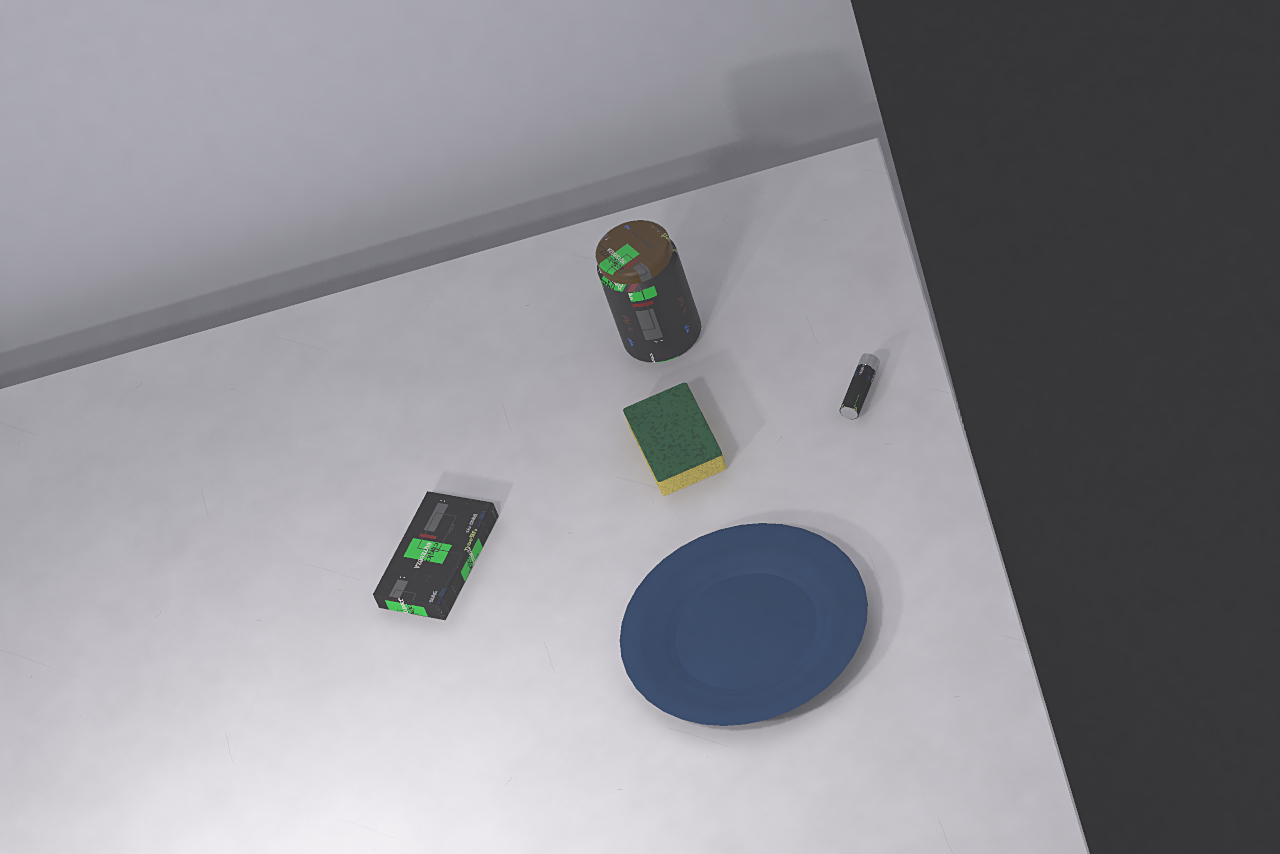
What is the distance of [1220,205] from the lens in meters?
4.457

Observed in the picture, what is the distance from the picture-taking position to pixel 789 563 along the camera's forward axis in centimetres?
327.5

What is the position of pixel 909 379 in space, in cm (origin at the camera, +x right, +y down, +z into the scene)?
(24.6, -4.3, 339.5)

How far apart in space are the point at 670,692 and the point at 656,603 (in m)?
0.102

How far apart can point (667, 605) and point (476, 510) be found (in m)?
0.221

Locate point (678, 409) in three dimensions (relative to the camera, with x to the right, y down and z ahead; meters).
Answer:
(0.035, -0.016, 3.402)

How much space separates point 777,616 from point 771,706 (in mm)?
105

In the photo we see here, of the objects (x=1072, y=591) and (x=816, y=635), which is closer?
(x=816, y=635)

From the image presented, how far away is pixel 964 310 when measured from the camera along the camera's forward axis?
444.5cm

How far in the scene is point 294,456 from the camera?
351.6 cm

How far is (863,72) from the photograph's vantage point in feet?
11.997

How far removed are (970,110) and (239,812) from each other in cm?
176.6

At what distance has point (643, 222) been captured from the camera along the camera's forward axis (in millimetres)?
3430

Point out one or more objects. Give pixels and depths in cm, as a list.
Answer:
- battery (859, 386): 338.0 cm
- plate (743, 624): 324.9 cm

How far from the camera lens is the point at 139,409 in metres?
3.607

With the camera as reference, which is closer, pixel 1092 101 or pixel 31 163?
pixel 31 163

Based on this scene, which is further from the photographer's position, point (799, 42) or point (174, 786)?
point (799, 42)

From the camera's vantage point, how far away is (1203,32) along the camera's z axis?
183.27 inches
